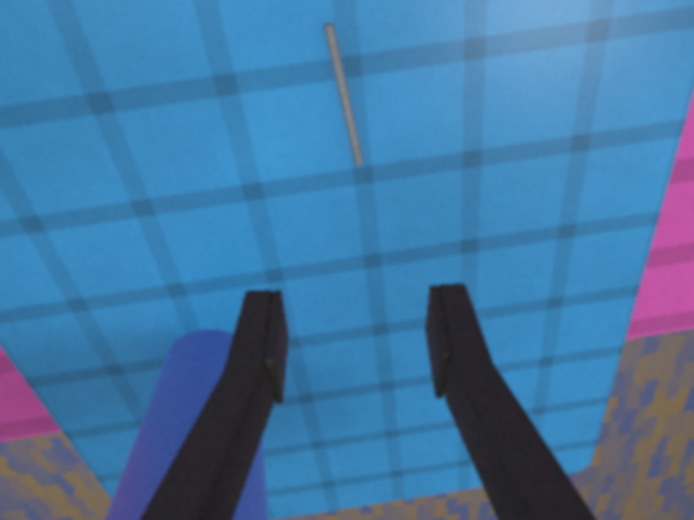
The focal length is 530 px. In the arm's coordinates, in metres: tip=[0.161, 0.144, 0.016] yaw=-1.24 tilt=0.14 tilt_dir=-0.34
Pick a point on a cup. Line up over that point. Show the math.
Cup: pixel (154, 454)
Going straight down, the gripper lands at: (328, 134)
Gap right in the picture: about -0.086 m
Gap up in the picture: about -0.105 m
Picture right, in the arm's axes = (cos(yaw), sin(yaw)) = (cos(-1.24), sin(-1.24)) = (0.325, -0.946)
Picture up, in the arm's axes = (-sin(yaw), cos(yaw)) = (0.946, 0.325)
Move = gap right * picture right + gap up * picture up = -0.086 * (0.325, -0.946) + (-0.105) * (0.946, 0.325) = (-0.127, 0.047) m
Target = tip + move = (0.161, 0.144) + (-0.127, 0.047) = (0.034, 0.191) m
Length of the move = sqrt((-0.127)^2 + 0.047^2) = 0.135 m
Already lined up (within 0.02 m)? 0.135 >= 0.02, so no
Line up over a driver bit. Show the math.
Driver bit: pixel (342, 92)
Going straight down, the gripper lands at: (328, 134)
Gap right in the picture: about 0.007 m
Gap up in the picture: about 0.020 m
Picture right, in the arm's axes = (cos(yaw), sin(yaw)) = (cos(-1.24), sin(-1.24)) = (0.325, -0.946)
Picture up, in the arm's axes = (-sin(yaw), cos(yaw)) = (0.946, 0.325)
Move = gap right * picture right + gap up * picture up = 0.007 * (0.325, -0.946) + 0.020 * (0.946, 0.325) = (0.021, 0.000) m
Target = tip + move = (0.161, 0.144) + (0.021, 0.000) = (0.182, 0.144) m
Length of the move = sqrt(0.021^2 + 0.000^2) = 0.021 m
Already lined up (within 0.02 m)? 0.021 >= 0.02, so no
